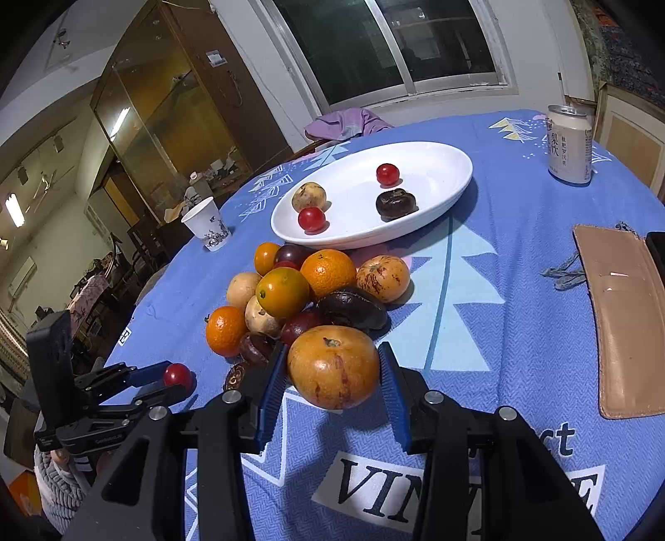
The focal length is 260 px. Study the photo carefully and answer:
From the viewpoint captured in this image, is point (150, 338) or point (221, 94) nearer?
point (150, 338)

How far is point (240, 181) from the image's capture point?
1.176 m

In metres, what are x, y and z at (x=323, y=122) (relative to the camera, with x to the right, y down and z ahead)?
(-0.051, -0.783, 1.063)

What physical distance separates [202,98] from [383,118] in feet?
3.200

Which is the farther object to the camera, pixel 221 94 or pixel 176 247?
pixel 176 247

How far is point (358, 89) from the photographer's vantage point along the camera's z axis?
1197mm

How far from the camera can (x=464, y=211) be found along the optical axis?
0.235 m

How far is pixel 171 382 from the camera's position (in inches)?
7.77

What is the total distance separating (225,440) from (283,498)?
10.4cm

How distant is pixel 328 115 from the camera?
1.047 m

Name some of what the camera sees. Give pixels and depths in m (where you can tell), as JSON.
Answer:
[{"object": "white oval plate", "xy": [441, 166], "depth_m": 0.293}, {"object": "orange-brown streaked fruit", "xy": [333, 366], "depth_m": 0.098}, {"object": "tan wallet", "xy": [623, 312]}, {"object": "drink can", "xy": [568, 143]}]

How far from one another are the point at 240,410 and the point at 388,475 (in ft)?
0.306

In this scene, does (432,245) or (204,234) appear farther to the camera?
(204,234)

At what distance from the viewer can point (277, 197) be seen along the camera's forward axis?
492mm

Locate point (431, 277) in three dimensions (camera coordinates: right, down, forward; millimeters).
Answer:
(78, -5, 196)

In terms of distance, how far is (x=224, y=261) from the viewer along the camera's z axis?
38.1cm

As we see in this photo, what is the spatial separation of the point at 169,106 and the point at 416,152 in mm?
1531

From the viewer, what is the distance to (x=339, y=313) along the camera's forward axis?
0.166 meters
